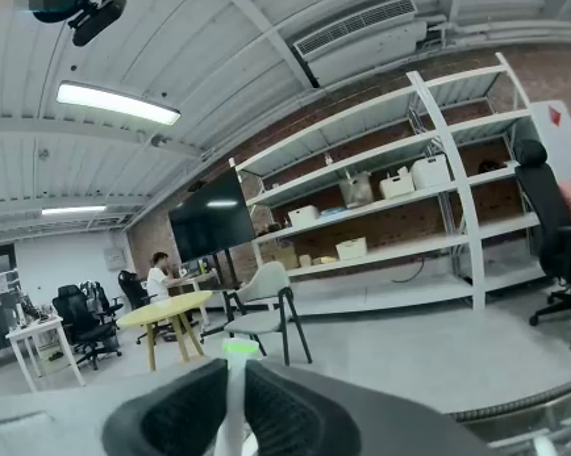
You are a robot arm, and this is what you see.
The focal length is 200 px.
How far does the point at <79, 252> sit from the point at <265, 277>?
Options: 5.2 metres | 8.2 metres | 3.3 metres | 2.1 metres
5.2 metres
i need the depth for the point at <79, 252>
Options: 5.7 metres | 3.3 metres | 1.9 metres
3.3 metres
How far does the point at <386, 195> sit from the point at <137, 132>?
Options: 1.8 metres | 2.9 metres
2.9 metres
